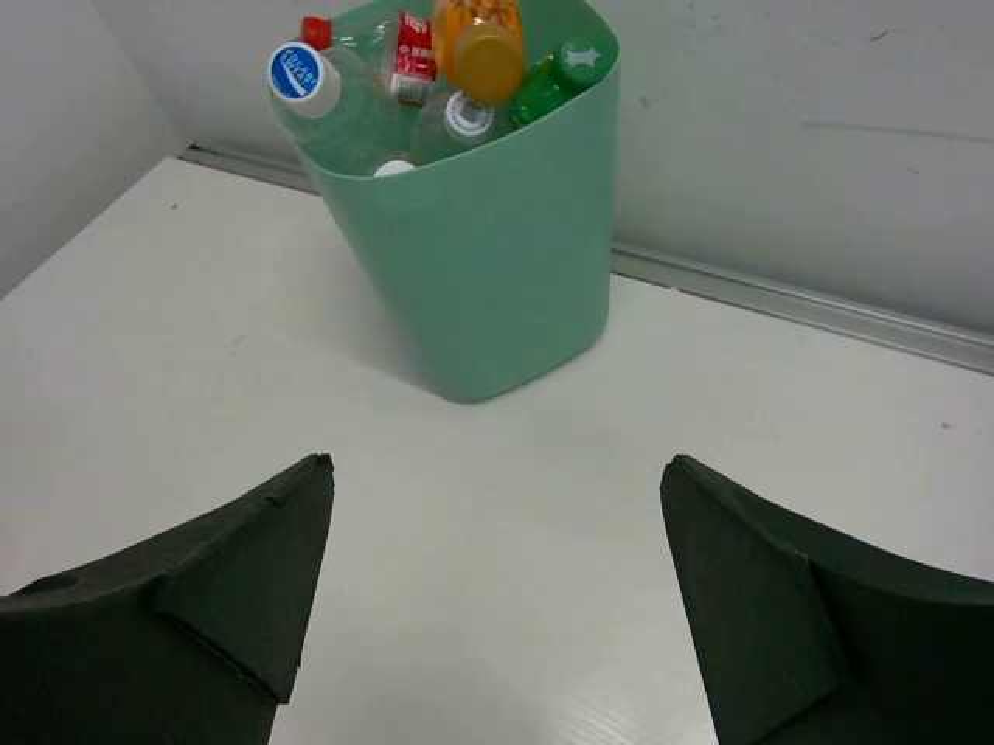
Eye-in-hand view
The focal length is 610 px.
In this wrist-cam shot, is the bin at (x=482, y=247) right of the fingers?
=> Nope
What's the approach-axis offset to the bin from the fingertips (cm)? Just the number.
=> 24
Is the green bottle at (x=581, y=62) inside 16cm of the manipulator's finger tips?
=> Nope
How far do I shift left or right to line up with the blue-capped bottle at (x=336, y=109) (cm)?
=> 9 to the left
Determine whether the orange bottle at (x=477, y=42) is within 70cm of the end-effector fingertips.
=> Yep
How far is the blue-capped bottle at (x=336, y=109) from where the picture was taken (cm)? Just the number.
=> 33
